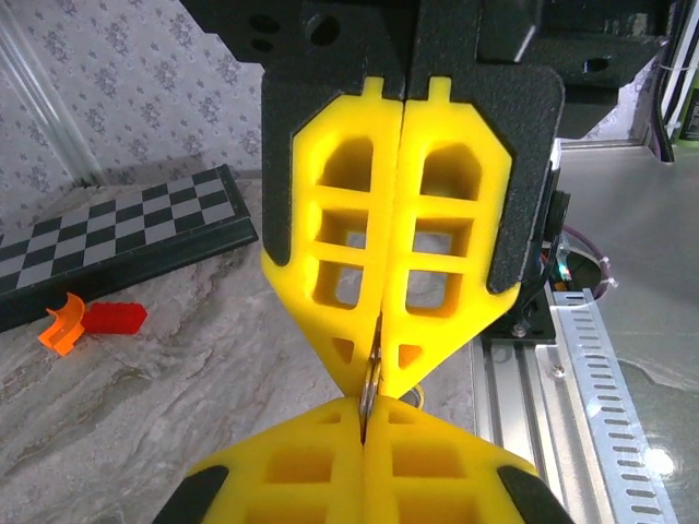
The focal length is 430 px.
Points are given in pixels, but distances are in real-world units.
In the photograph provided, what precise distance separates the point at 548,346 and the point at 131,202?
0.60m

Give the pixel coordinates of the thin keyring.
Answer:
[372,377]

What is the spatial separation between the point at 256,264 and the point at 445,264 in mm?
501

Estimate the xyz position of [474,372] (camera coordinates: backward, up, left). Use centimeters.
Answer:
(-39.9, -10.3, -11.2)

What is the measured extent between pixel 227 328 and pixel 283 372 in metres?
0.10

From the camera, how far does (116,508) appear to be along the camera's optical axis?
346 millimetres

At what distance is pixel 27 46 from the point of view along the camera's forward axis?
28.15 inches

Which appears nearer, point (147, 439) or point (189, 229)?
point (147, 439)

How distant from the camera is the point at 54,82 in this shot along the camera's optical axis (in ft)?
2.48

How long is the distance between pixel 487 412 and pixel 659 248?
0.30 meters

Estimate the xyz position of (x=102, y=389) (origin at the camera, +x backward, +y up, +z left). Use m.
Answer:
(-0.439, -0.131, 0.261)

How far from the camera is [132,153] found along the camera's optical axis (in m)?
0.83

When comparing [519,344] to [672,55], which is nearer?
[519,344]

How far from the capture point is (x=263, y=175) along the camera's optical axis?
8.2cm

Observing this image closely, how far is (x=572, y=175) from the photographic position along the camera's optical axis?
623mm

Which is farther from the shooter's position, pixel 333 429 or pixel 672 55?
pixel 672 55

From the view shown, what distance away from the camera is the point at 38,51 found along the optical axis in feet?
2.37

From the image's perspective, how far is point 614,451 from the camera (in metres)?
0.33
